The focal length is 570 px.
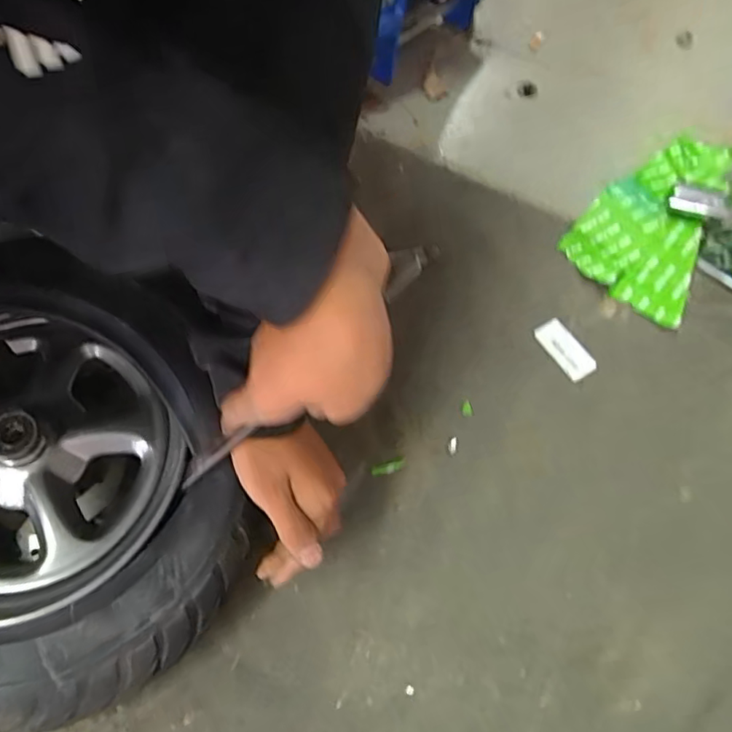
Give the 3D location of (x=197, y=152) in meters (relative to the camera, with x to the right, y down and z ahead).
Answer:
(-0.063, -0.079, 0.206)

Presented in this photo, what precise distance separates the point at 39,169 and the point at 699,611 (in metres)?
0.573

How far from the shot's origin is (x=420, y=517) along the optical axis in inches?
19.73

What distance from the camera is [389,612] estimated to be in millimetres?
470

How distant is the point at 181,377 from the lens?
41.6 cm

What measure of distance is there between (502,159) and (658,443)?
1.221 ft

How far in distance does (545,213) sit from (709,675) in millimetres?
464

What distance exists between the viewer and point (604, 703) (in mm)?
467

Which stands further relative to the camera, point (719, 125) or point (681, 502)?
point (719, 125)

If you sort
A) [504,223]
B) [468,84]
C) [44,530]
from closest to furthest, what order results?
[44,530]
[504,223]
[468,84]

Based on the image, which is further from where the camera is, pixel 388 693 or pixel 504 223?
pixel 504 223

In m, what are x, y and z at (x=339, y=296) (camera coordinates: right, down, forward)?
(-0.012, -0.029, 0.232)

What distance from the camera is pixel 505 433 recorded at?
0.548 m

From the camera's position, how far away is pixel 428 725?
44.8cm

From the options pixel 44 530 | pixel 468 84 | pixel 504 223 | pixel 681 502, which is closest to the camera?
pixel 44 530

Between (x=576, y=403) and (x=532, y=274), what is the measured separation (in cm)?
14.8

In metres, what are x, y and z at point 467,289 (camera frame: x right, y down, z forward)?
(0.105, -0.082, 0.627)

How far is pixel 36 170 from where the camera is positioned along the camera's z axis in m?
0.198

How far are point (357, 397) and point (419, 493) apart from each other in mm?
270

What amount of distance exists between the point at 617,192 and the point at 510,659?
487 mm

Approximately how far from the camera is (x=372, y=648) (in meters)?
0.460

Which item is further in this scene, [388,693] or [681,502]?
[681,502]

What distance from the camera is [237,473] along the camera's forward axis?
38.8cm
